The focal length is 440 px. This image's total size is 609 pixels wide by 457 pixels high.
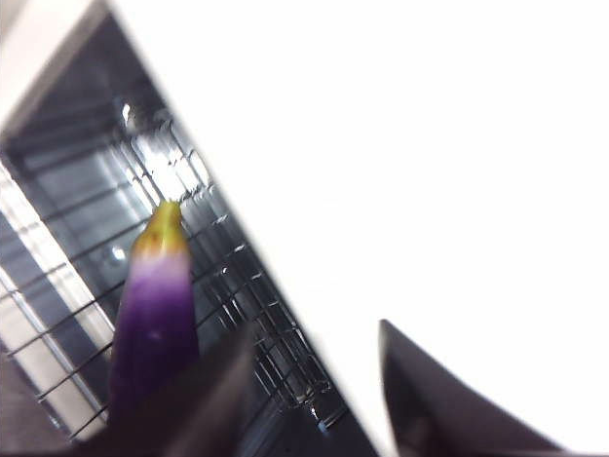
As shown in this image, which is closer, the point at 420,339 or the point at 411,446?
the point at 411,446

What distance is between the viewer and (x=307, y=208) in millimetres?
182

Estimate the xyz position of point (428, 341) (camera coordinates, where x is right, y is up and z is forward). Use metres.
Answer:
(0.052, -0.048, 0.184)

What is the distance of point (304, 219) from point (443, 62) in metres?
0.080

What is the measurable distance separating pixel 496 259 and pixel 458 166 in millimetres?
40

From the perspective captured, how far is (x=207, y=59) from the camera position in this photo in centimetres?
17.7

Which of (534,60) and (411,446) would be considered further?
(534,60)

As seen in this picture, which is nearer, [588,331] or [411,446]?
[411,446]

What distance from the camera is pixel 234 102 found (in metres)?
0.179

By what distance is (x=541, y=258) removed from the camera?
169mm

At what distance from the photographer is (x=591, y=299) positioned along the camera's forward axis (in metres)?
0.169

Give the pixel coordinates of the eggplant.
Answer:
(156, 319)

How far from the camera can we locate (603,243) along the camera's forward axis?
6.43 inches

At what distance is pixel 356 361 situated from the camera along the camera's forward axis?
7.45 inches

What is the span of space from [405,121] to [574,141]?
6.1cm

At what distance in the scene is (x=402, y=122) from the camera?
0.555ft

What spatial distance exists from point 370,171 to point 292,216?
0.122 ft

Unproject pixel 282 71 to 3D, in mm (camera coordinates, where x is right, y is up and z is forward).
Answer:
(-9, 62, 174)
